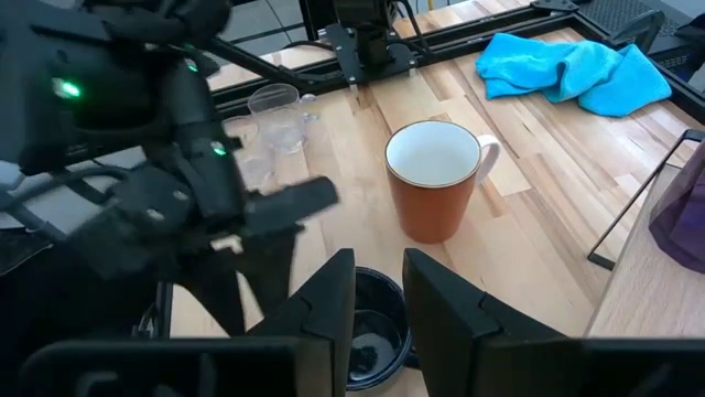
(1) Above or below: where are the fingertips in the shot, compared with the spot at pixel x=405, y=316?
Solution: above
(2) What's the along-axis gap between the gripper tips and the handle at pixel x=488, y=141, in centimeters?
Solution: approximately 27.7 centimeters
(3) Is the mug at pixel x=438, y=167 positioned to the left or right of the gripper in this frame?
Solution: right
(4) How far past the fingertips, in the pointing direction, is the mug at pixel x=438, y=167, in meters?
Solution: approximately 0.239 meters
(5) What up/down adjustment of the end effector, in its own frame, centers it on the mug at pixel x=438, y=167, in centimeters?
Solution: 3.5 centimeters down
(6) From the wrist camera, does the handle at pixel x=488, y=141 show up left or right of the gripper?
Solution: right
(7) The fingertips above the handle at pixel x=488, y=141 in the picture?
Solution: no
